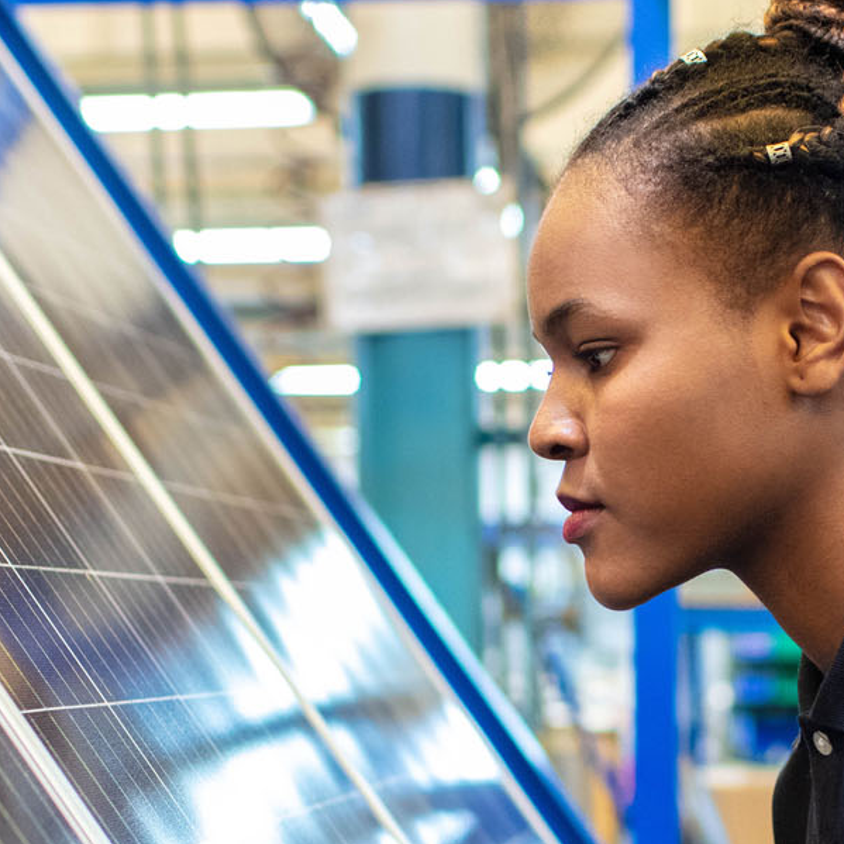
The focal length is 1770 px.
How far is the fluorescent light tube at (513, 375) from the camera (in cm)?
441.4
